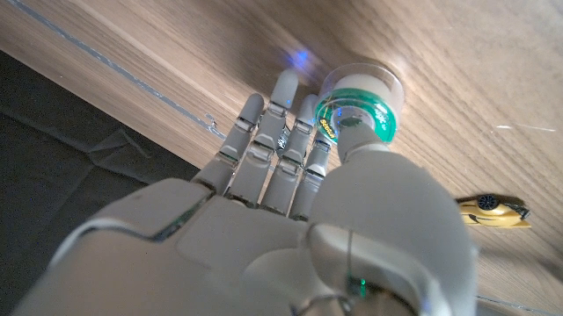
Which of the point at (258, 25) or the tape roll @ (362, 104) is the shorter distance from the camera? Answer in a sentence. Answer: It looks like the tape roll @ (362, 104) is nearer.
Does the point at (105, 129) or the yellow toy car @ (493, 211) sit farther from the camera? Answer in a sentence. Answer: The point at (105, 129) lies farther out.
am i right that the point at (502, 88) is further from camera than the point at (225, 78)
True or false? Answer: False.
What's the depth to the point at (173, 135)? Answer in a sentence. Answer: I'd say 388 mm.
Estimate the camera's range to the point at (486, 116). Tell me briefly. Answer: Close to 118 mm.
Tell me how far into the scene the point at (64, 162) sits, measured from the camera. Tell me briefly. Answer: 435 mm or so.
